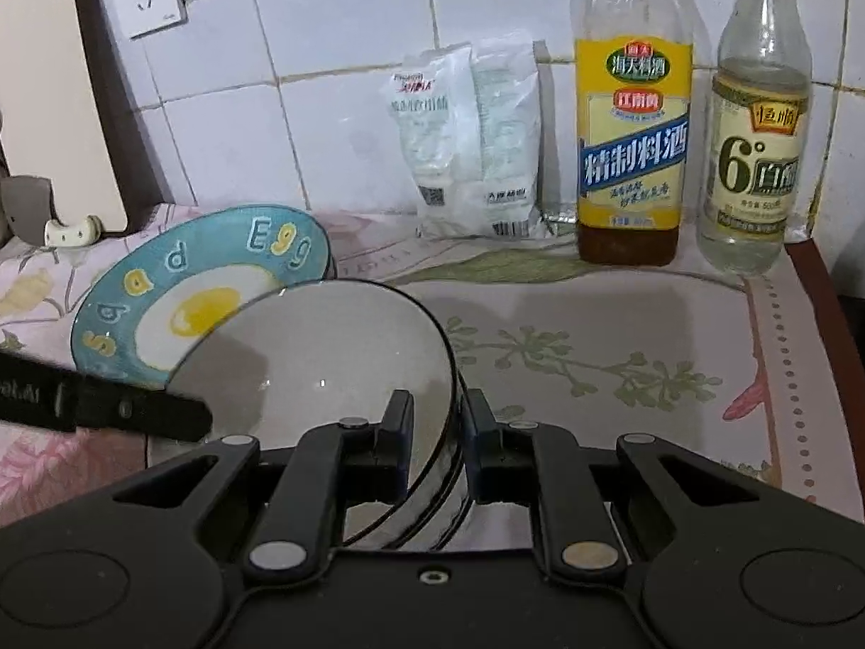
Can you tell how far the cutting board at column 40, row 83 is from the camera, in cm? Around 43.7 cm.
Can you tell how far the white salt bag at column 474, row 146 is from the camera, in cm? Around 34.8 cm.
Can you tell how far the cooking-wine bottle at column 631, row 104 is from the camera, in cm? Around 28.0 cm.
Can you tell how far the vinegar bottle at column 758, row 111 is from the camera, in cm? Around 25.4 cm.
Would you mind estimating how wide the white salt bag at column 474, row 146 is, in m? Something like 0.097 m.
